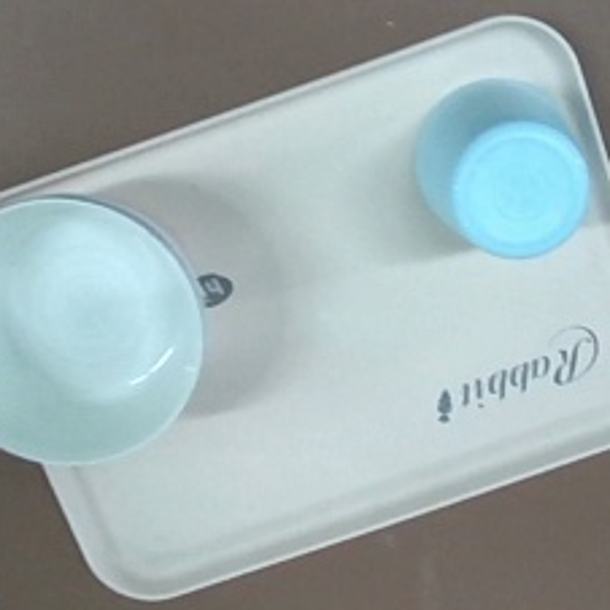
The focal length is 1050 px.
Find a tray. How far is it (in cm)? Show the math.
Location: (400, 373)
Edge pixels: (253, 102), (401, 520)
Span in pixels = sqrt((401 - 253)**2 + (520 - 102)**2) = 443 px
Real span ~ 22.2 cm
Depth = focal length * real span / span in pixels = 1050 * 22.2 / 443 = 52.6 cm
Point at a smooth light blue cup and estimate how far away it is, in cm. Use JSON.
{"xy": [500, 171], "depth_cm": 40.9}
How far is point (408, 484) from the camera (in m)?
0.527
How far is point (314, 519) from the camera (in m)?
0.528
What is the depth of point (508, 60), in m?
0.486
